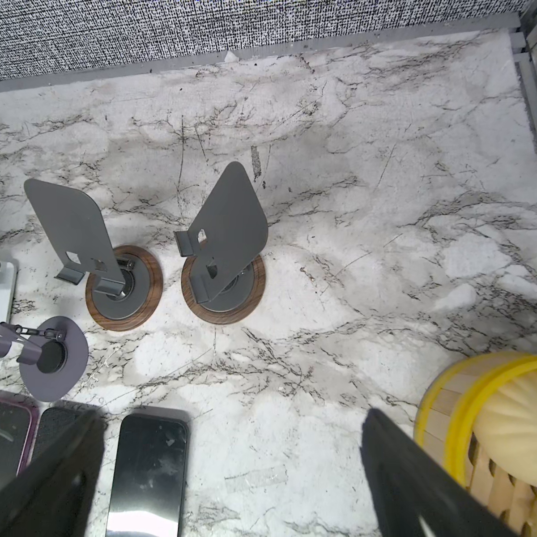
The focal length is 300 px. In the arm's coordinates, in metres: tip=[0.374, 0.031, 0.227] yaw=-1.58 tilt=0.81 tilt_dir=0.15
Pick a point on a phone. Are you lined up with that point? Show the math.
Phone: at (145, 508)
Going straight down, the gripper lands at: (267, 391)
Gap right in the image ≈ -0.118 m
Gap up in the image ≈ -0.100 m
Image right, in the arm's axes = (cos(yaw), sin(yaw)) = (cos(-1.58), sin(-1.58)) = (-0.009, -1.000)
Image up, in the arm's axes = (-sin(yaw), cos(yaw)) = (1.000, -0.009)
Move = gap right · image right + gap up · image up = -0.118 · (-0.009, -1.000) + (-0.100) · (1.000, -0.009) = (-0.099, 0.119) m
Target = tip + move = (0.374, 0.031) + (-0.099, 0.119) = (0.275, 0.150) m
Length of the move = √((-0.099)² + 0.119²) = 0.155 m
Lined up (within 0.02 m)? 0.155 ≥ 0.02, so no
